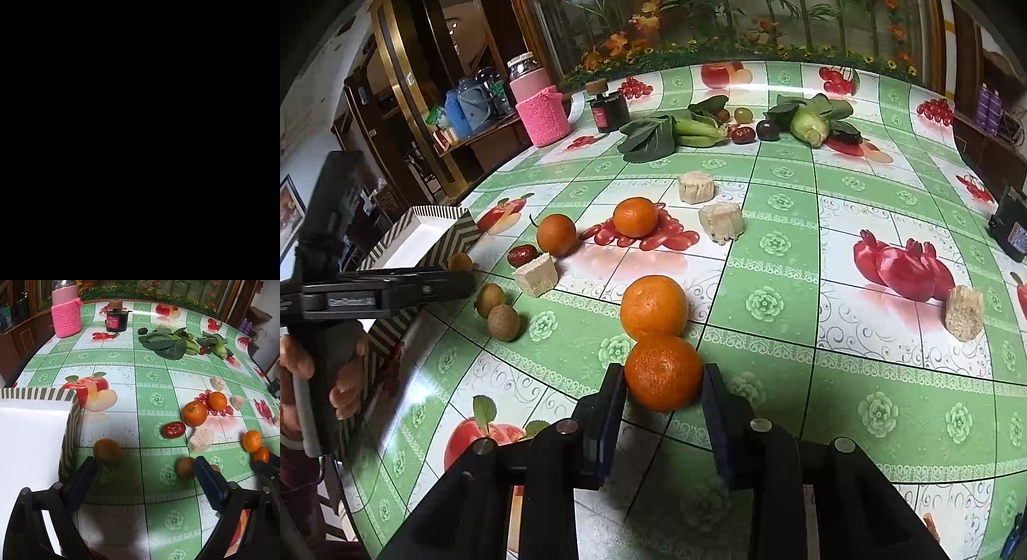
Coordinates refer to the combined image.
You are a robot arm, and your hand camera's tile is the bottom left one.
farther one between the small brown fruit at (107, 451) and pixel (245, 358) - pixel (245, 358)
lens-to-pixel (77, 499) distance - 66 millimetres
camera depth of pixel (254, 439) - 139 millimetres
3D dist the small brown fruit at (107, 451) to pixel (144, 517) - 76 millimetres
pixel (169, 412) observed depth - 175 millimetres
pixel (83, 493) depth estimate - 76 millimetres
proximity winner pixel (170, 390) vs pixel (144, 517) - pixel (144, 517)
